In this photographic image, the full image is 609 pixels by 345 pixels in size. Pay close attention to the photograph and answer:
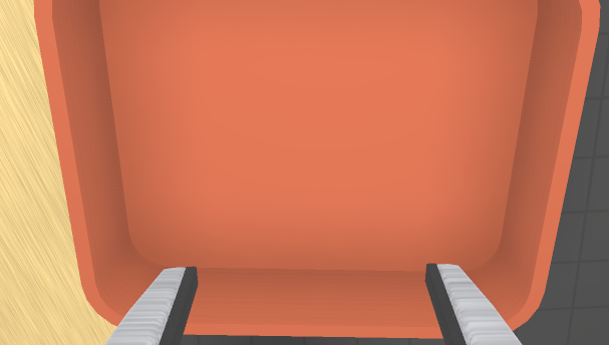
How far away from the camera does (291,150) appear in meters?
0.25

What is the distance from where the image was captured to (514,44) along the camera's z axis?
9.02 inches

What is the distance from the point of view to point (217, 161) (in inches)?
9.98

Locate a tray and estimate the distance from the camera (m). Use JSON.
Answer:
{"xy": [314, 124], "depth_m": 0.245}

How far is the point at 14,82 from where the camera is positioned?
24.7 cm

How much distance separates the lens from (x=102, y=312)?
0.771ft

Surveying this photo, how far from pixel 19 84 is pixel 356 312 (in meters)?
0.17

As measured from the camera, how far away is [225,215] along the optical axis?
26.4cm

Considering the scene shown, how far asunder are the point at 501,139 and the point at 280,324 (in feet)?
0.40

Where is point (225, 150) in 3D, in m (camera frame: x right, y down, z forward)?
(-0.035, -0.009, 0.251)

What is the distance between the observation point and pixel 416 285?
26.1cm

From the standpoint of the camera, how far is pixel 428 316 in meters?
0.24

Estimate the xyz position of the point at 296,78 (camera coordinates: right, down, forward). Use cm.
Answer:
(-0.3, -3.9, 23.8)
